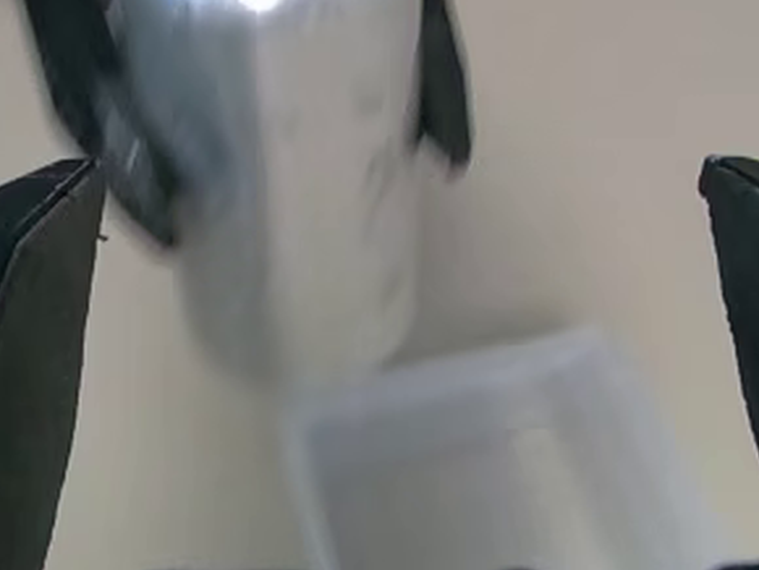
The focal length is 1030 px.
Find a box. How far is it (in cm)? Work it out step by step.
Pixel: (485, 490)
Edge pixels: (312, 529), (677, 460)
Span in the image = sqrt((677 - 312)^2 + (529 - 460)^2) = 371 px
Physical span ≈ 11.1 cm
Distance = focal length * physical span / span in the image = 1030 * 11.1 / 371 = 30.8 cm
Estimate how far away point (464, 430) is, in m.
0.322
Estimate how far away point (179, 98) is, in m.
0.176
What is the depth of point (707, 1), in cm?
47.9
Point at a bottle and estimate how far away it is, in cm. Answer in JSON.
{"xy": [263, 82], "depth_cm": 16.7}
